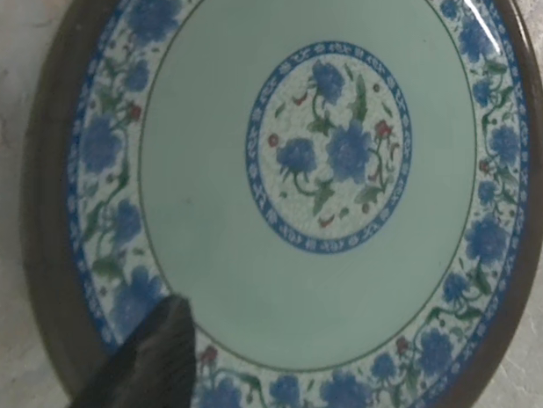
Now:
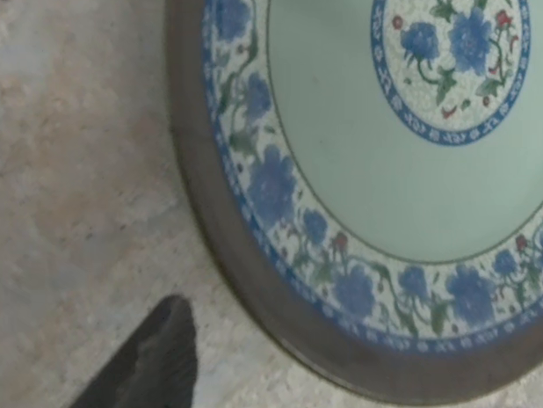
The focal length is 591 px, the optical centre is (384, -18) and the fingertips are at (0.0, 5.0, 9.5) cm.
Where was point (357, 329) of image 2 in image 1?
out of view
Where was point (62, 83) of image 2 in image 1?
out of view
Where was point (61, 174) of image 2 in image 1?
out of view
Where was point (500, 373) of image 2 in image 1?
out of view
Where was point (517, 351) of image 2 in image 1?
out of view
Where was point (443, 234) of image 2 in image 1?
[319, 341]
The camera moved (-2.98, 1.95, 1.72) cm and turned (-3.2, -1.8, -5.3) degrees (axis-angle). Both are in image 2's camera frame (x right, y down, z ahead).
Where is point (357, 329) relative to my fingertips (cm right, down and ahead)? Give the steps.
Match in image 1: out of view, so can't triangulate
Depth by eye ≈ 12.6 cm
Right of the camera ≈ -0.6 cm
Down from the camera ≈ 6.9 cm
From the fingertips = (right, down, depth) - fingertips = (-0.6, 6.9, 12.6) - (0.0, 5.0, 9.5) = (-0.6, 1.9, 3.1) cm
Would the fingertips close on that exact spot? no
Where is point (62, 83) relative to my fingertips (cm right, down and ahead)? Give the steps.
Match in image 1: out of view, so can't triangulate
Depth by eye ≈ 10.4 cm
Right of the camera = (x - centre x) * depth / focal length = (62 - 384) * 10.4 / 591 = -5.7 cm
Down from the camera = (y - centre y) * depth / focal length = (83 - (-18)) * 10.4 / 591 = 1.8 cm
From the fingertips = (right, down, depth) - fingertips = (-5.7, 1.8, 10.4) - (0.0, 5.0, 9.5) = (-5.7, -3.2, 0.9) cm
Would the fingertips close on that exact spot? no
